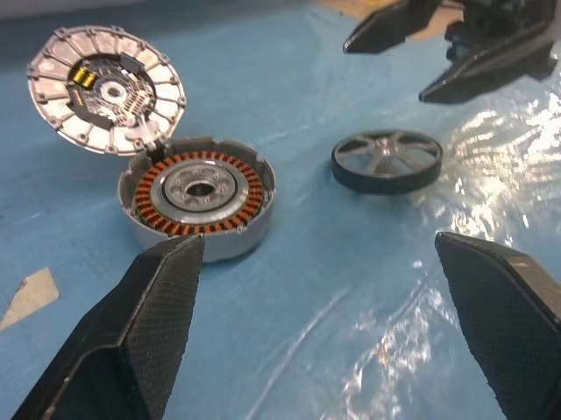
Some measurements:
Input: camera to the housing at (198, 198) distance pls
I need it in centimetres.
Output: 20.5 cm
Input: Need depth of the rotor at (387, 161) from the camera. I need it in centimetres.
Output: 25.4 cm
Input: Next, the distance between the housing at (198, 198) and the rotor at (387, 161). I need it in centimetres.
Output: 14.0 cm
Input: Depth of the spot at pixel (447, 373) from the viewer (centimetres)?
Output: 17.5 cm
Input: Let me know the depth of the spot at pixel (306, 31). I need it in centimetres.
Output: 51.2 cm
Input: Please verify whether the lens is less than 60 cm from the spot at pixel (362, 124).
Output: yes
